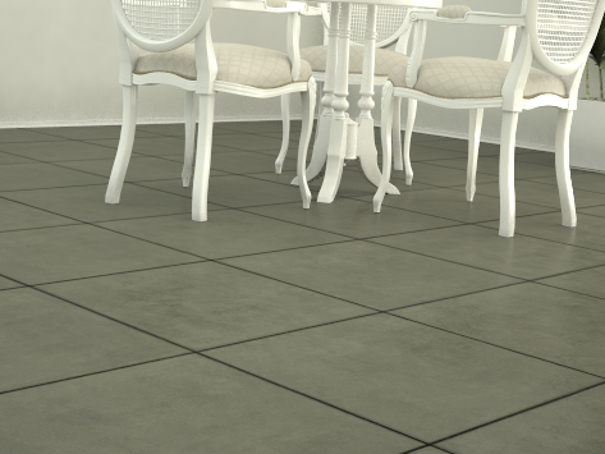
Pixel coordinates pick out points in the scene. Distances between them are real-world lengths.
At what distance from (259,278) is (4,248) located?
0.72m

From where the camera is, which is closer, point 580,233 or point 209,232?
point 209,232

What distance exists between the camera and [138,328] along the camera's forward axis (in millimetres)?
2437

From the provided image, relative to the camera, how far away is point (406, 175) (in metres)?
4.81

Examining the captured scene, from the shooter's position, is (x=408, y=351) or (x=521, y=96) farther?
(x=521, y=96)

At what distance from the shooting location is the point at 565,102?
3.96 meters

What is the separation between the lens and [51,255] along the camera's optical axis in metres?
3.06

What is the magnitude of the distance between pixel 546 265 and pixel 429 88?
2.66 ft

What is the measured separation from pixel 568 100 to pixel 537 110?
2.66 m

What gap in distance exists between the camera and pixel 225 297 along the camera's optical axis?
274 cm

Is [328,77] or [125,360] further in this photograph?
[328,77]

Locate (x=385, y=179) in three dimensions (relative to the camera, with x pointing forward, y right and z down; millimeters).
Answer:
(4045, 295, -170)

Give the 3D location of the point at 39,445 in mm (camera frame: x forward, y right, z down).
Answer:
(1772, -406, 334)

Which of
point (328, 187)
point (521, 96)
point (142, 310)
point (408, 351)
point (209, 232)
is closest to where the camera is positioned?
point (408, 351)

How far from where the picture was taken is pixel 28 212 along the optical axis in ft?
11.9

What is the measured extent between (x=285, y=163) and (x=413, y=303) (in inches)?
99.4

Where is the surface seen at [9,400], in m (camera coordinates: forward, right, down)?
(1.95, -0.50, 0.29)

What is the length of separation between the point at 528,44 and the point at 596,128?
2.14 meters

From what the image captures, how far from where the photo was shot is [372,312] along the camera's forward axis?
8.87 feet

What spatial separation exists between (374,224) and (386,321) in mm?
1235

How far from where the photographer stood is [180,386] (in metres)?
2.09

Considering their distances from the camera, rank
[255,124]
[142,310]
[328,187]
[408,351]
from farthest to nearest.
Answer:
[255,124]
[328,187]
[142,310]
[408,351]

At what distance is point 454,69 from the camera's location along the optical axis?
12.7ft
